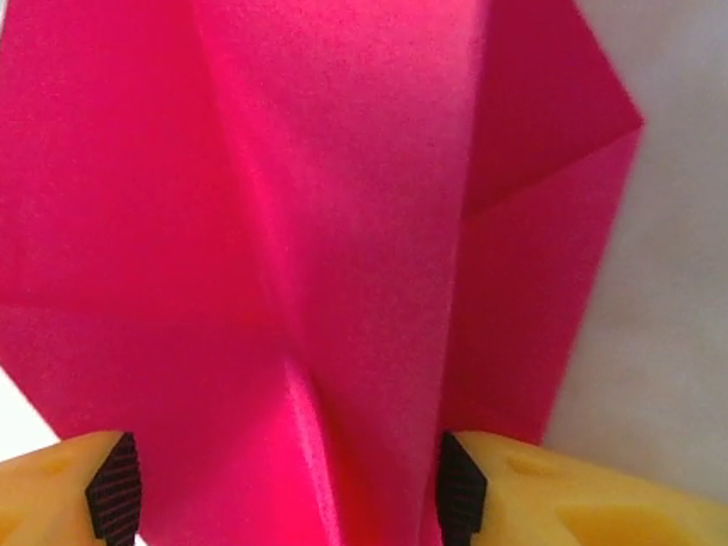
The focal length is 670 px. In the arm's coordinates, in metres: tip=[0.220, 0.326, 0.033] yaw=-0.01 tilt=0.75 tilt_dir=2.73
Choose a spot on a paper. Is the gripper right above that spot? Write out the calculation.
Paper: pixel (271, 23)
Spot straight below the gripper: (358, 419)
Offset right in the picture ≈ -0.015 m
Offset up in the picture ≈ 0.062 m
Picture right, in the arm's axes = (cos(yaw), sin(yaw)) = (cos(-0.01), sin(-0.01)) = (1.000, -0.010)
Picture up, in the arm's axes = (-sin(yaw), cos(yaw)) = (0.010, 1.000)
Move = offset right × picture right + offset up × picture up = -0.015 × (1.000, -0.010) + 0.062 × (0.010, 1.000) = (-0.014, 0.062) m
New position = tip + move = (0.220, 0.326) + (-0.014, 0.062) = (0.206, 0.388) m
Distance to move = √((-0.014)² + 0.062²) = 0.064 m
Lined up (within 0.02 m)? 0.064 ≥ 0.02, so no
